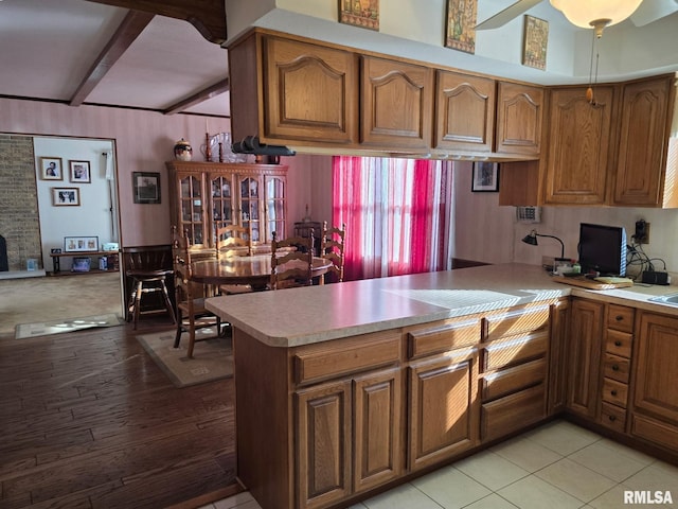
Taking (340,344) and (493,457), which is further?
(493,457)

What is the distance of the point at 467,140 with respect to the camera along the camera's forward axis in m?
2.70

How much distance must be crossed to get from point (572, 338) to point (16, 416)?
11.7 feet

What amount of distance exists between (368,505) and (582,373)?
1.54m

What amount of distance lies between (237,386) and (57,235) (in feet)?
27.4

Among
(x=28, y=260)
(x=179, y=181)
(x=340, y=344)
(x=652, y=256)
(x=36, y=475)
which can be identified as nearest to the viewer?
(x=340, y=344)

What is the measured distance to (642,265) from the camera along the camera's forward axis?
3.00 metres

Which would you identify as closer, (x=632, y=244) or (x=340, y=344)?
(x=340, y=344)

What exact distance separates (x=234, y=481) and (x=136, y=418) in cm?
105

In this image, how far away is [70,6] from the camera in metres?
2.54

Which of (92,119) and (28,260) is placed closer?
(92,119)

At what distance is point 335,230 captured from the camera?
4.42 m

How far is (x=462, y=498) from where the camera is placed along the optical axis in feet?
7.03

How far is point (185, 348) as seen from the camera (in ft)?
14.3

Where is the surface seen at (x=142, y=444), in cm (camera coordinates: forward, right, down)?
(266, -114, 110)

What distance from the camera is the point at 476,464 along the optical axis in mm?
2420

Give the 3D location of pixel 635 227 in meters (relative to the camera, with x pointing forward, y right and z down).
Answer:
(3.04, 1.96, -0.18)

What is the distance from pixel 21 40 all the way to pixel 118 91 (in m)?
1.51

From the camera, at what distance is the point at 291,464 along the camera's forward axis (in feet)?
6.03

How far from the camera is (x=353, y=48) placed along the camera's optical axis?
224 cm

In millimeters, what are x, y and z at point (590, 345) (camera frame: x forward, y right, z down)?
(2703, 1479, 533)

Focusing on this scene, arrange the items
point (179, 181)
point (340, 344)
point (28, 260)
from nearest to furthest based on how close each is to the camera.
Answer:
point (340, 344), point (179, 181), point (28, 260)

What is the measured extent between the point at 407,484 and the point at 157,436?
4.93ft
